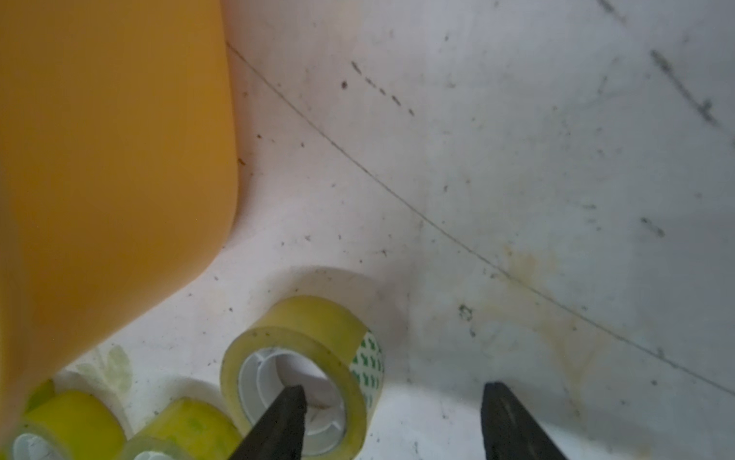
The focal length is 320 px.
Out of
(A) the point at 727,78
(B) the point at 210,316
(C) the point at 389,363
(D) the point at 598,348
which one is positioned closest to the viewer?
(A) the point at 727,78

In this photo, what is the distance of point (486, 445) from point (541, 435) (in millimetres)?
26

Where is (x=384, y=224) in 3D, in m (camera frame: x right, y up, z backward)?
(0.005, 0.002, -0.097)

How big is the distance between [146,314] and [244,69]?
10.1 cm

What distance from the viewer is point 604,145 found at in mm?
73

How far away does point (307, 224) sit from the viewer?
0.105 metres

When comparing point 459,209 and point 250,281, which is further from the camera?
point 250,281

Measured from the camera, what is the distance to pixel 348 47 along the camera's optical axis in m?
0.087

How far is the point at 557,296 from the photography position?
86 mm

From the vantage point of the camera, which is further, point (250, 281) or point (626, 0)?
point (250, 281)

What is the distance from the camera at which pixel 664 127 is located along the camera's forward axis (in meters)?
0.069

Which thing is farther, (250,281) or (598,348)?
(250,281)

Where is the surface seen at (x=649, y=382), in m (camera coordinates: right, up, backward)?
(0.076, -0.038, -0.084)

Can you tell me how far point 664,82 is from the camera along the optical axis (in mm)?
67

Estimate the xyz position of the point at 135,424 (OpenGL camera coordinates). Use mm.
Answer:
(-106, -83, -160)

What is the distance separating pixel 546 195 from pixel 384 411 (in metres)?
0.084

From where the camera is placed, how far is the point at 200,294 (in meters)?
0.127

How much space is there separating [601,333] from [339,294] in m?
0.076

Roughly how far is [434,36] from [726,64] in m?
0.063

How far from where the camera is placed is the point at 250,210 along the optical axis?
0.110m

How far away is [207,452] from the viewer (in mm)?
128

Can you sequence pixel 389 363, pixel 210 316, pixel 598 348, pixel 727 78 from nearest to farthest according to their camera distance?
pixel 727 78, pixel 598 348, pixel 389 363, pixel 210 316

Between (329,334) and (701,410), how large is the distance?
10.1 cm
